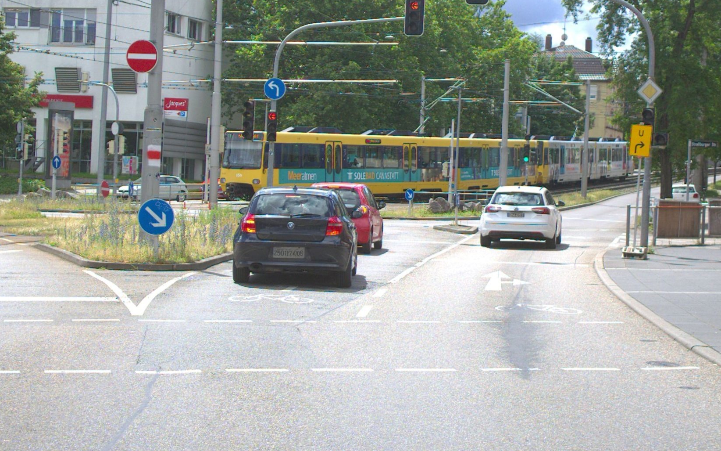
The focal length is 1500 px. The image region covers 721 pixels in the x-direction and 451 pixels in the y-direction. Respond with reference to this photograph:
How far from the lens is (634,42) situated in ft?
204

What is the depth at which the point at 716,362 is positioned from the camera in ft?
44.2

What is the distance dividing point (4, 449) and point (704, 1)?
5233 cm

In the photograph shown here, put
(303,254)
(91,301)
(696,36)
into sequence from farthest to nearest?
(696,36), (303,254), (91,301)

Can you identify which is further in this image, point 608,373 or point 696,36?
point 696,36

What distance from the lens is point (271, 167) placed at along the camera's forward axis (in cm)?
6991

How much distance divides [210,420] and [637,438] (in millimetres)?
2700

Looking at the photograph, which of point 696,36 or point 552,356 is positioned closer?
point 552,356

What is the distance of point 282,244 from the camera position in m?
20.9

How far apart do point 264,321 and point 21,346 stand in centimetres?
348

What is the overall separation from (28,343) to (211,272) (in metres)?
9.65

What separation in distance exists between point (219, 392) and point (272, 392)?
377 mm

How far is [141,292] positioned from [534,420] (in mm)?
10464

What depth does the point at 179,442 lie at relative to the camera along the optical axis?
28.7ft

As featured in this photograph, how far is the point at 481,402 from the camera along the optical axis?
34.9 feet

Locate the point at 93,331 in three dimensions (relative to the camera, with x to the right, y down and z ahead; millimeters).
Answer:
(-2627, 1032, 14764)

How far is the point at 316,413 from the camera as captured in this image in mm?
9964

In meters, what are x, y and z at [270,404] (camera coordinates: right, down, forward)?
(-0.62, 1.22, 10.34)

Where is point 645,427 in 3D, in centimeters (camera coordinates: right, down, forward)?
(184, 130, 975)

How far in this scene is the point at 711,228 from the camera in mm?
37408

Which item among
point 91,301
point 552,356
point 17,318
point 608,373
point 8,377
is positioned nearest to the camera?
point 8,377

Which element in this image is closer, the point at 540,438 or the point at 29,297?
the point at 540,438

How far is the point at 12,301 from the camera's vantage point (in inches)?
705
